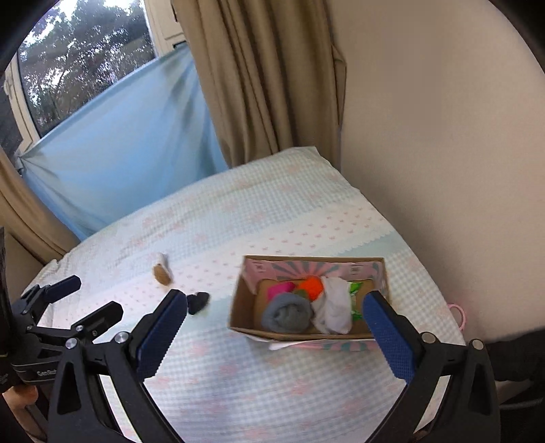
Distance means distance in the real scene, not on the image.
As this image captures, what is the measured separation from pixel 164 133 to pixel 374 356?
1.154 metres

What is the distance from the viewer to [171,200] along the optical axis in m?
0.791

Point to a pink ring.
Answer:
[458,315]

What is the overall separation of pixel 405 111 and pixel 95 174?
1.414 meters

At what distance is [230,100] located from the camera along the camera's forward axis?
685mm

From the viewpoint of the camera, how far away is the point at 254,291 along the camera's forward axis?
49.3 centimetres

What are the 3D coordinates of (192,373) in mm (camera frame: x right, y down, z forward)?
(-191, 344, 400)

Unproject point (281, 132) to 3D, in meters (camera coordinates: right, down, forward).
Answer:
(0.051, -0.457, 0.868)

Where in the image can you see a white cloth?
(336,308)

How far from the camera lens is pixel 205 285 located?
55.6 cm

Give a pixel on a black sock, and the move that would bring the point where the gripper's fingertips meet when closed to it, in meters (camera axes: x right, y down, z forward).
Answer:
(198, 302), offset (-0.192, 0.147, 0.381)

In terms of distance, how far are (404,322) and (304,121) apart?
3.277 feet

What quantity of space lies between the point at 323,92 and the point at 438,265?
2.800 feet

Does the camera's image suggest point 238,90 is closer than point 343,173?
Yes

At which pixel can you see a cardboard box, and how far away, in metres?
[240,308], 0.428 metres

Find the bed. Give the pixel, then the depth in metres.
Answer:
(255, 382), 0.371 metres

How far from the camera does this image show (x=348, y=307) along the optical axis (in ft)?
1.264

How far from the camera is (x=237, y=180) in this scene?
78.9cm

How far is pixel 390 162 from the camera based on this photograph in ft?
2.125

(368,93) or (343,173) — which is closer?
(368,93)

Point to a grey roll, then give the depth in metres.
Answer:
(288, 314), 0.369 metres

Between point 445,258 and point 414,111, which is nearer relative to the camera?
point 414,111

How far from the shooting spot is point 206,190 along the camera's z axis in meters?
0.786
